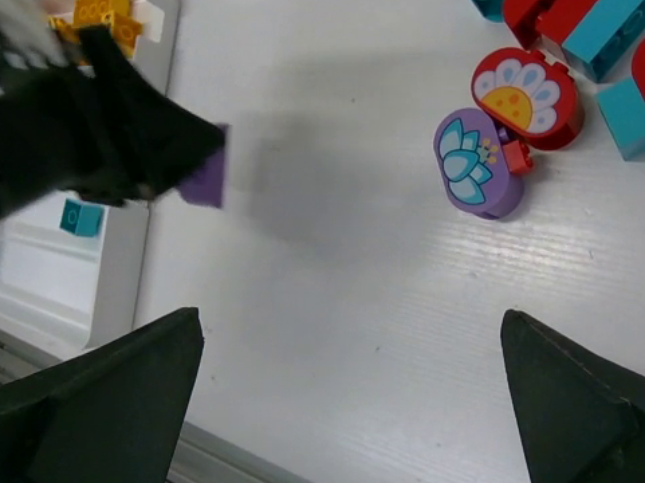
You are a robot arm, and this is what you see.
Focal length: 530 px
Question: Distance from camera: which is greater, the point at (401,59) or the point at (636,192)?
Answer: The point at (401,59)

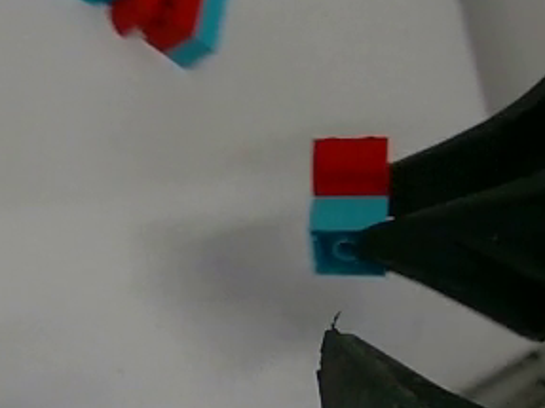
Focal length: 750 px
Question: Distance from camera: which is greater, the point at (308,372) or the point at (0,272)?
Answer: The point at (308,372)

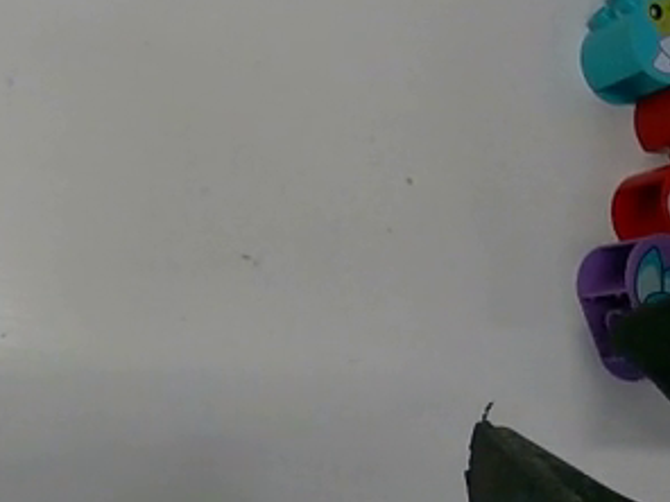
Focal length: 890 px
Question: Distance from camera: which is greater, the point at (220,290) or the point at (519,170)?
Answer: The point at (519,170)

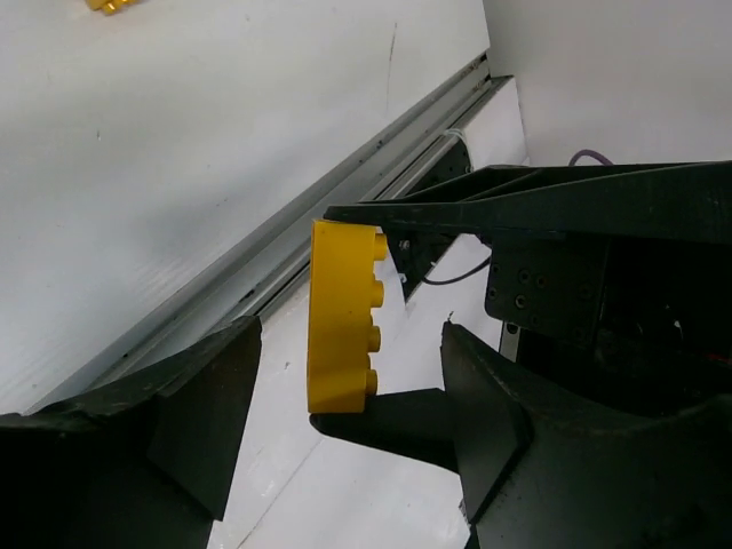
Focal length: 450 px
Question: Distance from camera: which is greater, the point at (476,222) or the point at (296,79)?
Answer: The point at (296,79)

